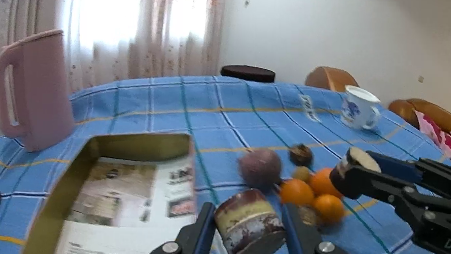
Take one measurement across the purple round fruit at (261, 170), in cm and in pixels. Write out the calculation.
True span ≈ 5.0 cm
Opposite edges: (238, 170), (282, 170)
Span in pixels = 282 − 238 = 44 px
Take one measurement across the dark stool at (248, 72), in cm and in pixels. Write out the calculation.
True span ≈ 58.1 cm
Opposite edges: (221, 68), (275, 77)
Span in pixels = √((275 − 221)² + (77 − 68)²) = 55 px
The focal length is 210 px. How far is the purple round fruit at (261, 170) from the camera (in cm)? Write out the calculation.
Depth = focal length × true span / span in pixels = 210 × 5.0 / 44 = 23.9 cm
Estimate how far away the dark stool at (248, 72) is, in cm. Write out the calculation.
Depth = focal length × true span / span in pixels = 210 × 58.1 / 55 = 221.8 cm
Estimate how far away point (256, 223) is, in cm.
9.3
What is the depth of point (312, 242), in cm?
8.1
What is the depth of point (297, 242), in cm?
8.2
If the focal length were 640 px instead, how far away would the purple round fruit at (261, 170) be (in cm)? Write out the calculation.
Depth = focal length × true span / span in pixels = 640 × 5.0 / 44 = 72.7 cm
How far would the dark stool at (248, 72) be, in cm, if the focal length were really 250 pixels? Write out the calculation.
Depth = focal length × true span / span in pixels = 250 × 58.1 / 55 = 264.1 cm
